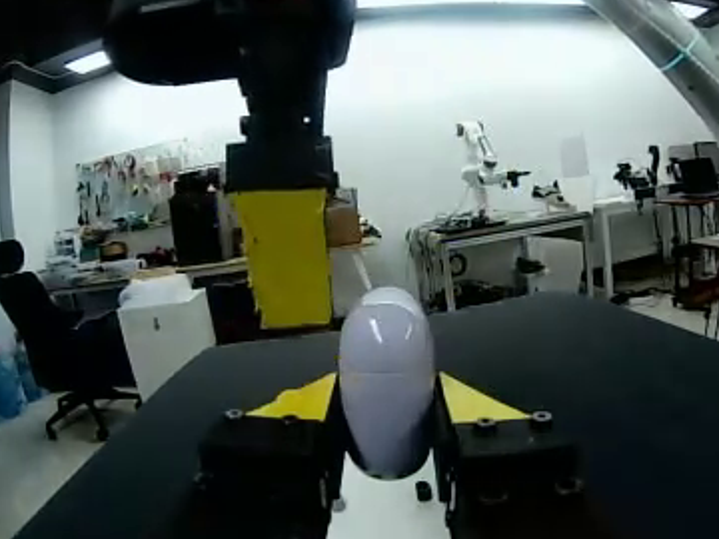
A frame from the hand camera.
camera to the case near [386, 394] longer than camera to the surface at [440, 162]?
Nope
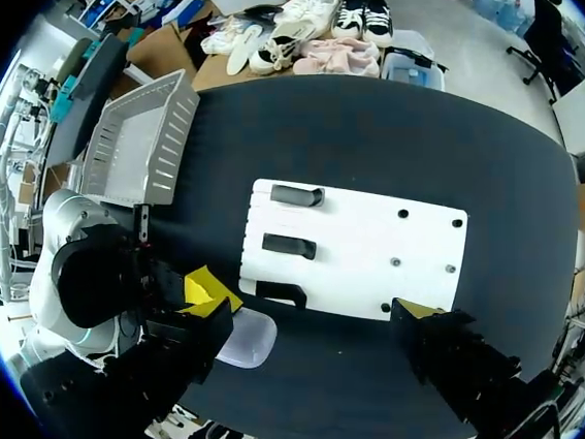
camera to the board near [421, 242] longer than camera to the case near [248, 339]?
Yep
